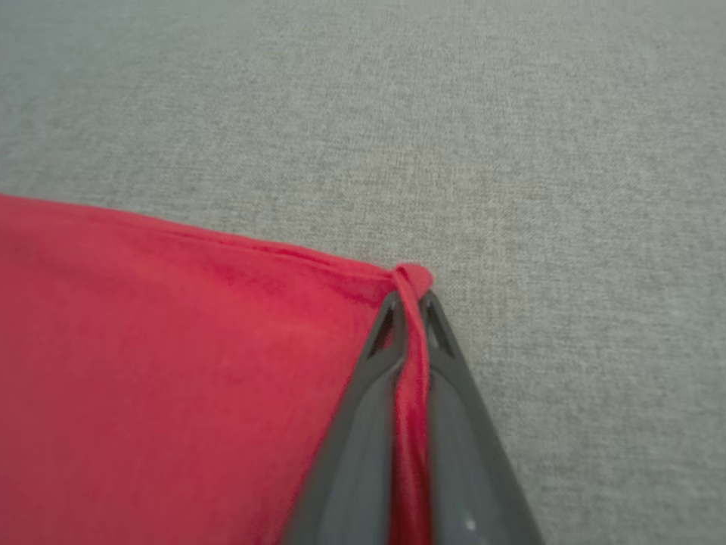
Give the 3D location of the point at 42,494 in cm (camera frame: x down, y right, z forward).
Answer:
(4.9, -7.1, 8.5)

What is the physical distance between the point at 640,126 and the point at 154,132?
0.599 ft

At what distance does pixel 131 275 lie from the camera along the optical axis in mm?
110

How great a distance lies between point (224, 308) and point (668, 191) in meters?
0.143

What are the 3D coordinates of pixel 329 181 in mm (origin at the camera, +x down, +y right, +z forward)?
(-30, -11, 127)

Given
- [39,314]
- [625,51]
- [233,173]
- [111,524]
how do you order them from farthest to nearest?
[625,51]
[233,173]
[39,314]
[111,524]

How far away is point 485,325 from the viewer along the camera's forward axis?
0.098 metres

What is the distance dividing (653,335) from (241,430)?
0.106 m

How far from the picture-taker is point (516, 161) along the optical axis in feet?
0.411

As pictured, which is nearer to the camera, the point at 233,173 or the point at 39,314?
the point at 39,314

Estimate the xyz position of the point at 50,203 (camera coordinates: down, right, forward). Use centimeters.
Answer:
(-2.3, -10.2, 12.7)

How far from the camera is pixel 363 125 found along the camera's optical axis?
140mm

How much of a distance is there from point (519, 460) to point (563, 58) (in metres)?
0.164

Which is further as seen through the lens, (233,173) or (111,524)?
(233,173)

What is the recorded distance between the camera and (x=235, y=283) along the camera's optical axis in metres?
0.107

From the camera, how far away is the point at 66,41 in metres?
0.191

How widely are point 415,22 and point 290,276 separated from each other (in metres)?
0.151

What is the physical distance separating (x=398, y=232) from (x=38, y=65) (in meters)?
0.195

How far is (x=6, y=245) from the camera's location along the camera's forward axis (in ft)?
0.388

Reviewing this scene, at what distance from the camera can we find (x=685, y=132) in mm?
128

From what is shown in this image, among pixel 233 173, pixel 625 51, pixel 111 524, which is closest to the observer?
pixel 111 524

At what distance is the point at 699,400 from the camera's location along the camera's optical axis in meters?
0.084

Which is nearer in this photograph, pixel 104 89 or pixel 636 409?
pixel 636 409
